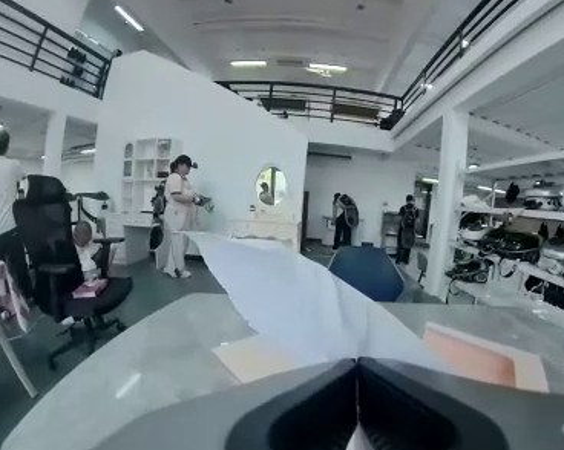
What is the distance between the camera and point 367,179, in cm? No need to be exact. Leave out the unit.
508
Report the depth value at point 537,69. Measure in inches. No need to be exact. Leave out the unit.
38
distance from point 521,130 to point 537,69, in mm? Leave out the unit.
2112
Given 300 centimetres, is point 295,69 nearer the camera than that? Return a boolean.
false
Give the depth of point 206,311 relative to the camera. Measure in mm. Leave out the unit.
604
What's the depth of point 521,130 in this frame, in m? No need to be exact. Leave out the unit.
2.26
